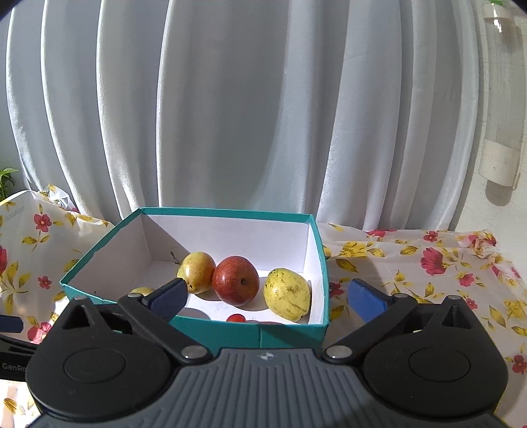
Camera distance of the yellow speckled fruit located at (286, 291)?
roughly 0.296 m
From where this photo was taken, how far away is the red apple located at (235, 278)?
roughly 0.317 m
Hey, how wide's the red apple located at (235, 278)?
roughly 0.063 m
